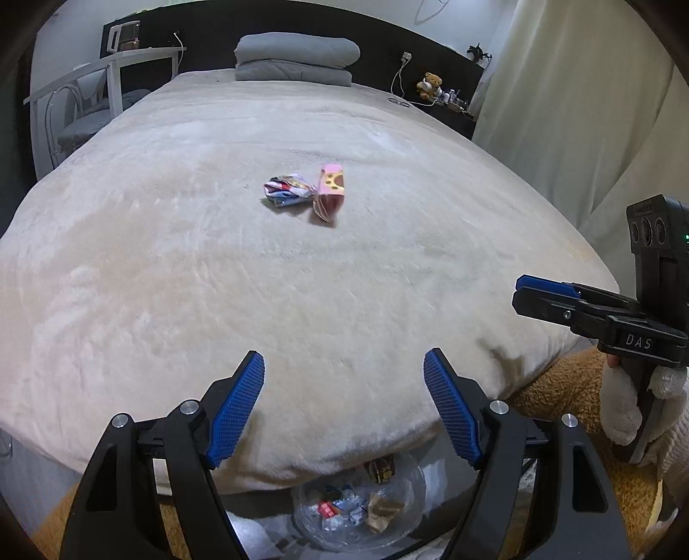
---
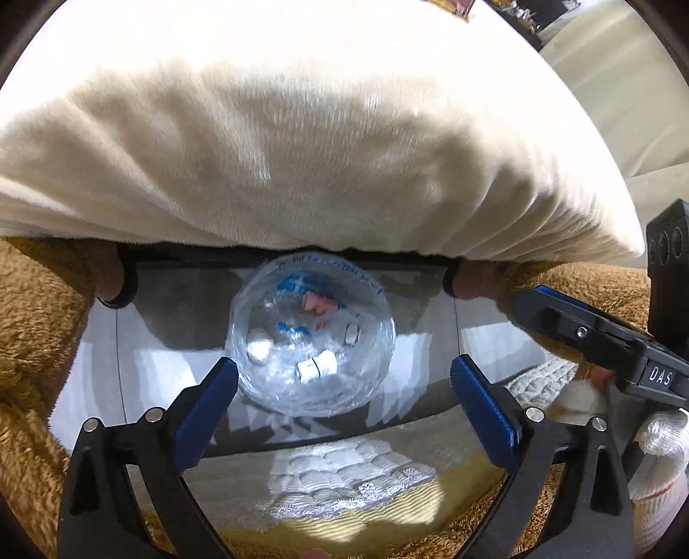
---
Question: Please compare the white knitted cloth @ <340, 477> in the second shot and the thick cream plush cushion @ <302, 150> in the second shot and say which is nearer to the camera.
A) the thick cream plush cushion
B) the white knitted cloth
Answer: A) the thick cream plush cushion

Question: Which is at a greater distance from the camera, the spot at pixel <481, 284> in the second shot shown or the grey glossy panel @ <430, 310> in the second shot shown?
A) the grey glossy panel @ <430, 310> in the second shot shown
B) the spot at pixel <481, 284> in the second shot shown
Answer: A) the grey glossy panel @ <430, 310> in the second shot shown

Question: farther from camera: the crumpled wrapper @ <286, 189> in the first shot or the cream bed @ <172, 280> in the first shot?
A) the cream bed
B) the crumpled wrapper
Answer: B) the crumpled wrapper

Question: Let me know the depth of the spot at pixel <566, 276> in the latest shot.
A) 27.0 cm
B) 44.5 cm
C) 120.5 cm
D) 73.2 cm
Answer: A) 27.0 cm

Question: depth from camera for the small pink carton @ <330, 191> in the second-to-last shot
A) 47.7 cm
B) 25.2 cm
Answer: B) 25.2 cm

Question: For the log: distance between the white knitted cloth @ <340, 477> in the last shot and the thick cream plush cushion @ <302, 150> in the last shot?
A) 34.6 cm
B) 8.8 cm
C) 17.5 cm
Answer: A) 34.6 cm

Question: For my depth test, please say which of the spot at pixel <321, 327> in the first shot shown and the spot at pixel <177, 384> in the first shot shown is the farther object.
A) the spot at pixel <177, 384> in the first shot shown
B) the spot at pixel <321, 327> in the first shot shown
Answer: B) the spot at pixel <321, 327> in the first shot shown

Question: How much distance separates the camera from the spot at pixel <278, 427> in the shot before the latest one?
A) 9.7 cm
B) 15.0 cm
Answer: B) 15.0 cm

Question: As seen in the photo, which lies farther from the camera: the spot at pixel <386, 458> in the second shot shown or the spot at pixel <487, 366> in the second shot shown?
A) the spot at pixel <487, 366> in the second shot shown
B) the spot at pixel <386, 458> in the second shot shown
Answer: A) the spot at pixel <487, 366> in the second shot shown

